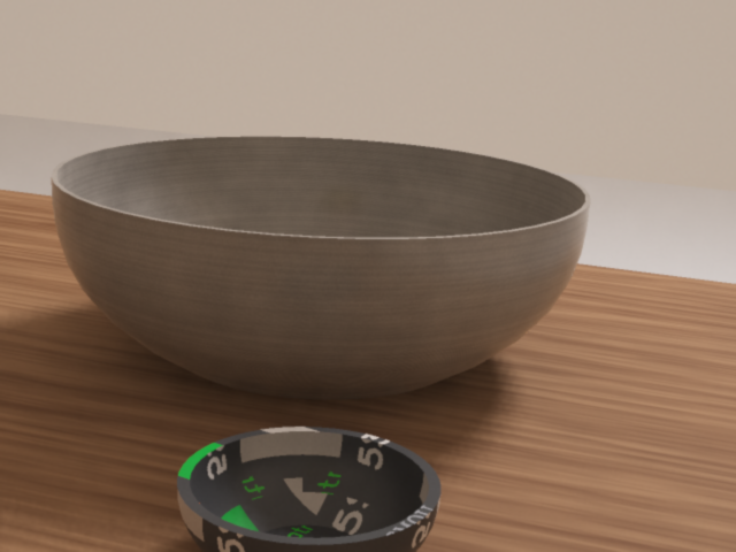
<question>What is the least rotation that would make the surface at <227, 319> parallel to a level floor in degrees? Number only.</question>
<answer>69</answer>
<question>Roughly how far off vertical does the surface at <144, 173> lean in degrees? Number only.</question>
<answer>6</answer>
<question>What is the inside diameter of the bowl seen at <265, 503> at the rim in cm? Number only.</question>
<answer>7.5</answer>
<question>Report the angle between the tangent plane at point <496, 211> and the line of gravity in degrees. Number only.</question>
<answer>15</answer>
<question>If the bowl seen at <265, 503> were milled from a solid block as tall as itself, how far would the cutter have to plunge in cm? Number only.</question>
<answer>2.7</answer>
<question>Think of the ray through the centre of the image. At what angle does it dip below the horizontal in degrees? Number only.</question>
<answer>15</answer>
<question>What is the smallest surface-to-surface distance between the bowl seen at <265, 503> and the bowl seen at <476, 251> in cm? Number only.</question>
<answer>5.4</answer>
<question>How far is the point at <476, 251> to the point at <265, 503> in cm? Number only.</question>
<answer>13.1</answer>
